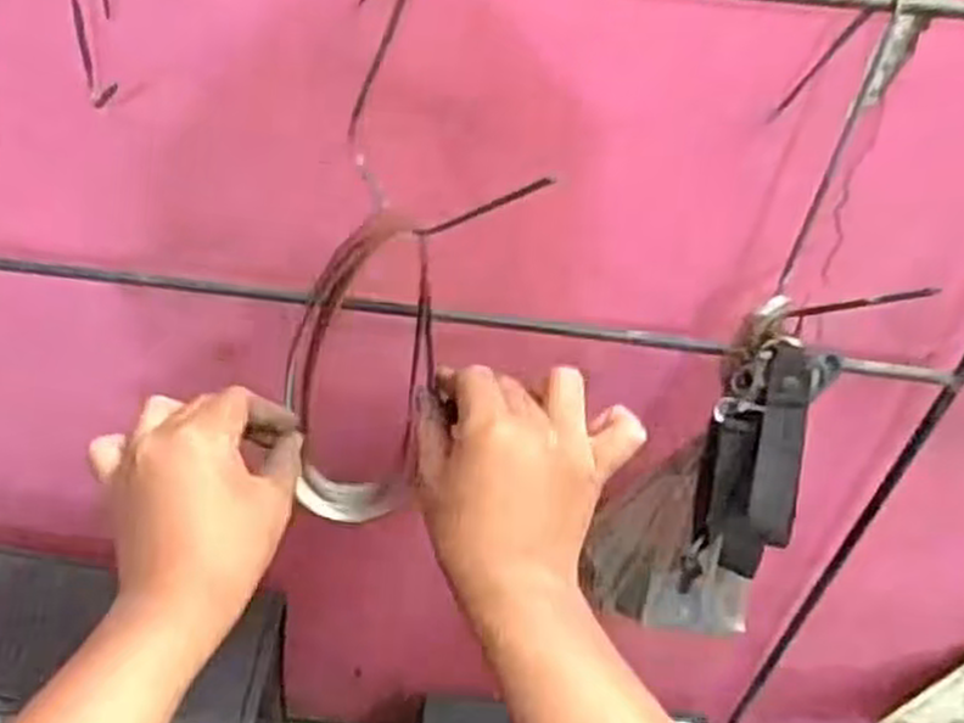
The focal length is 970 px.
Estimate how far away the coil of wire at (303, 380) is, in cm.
54.0
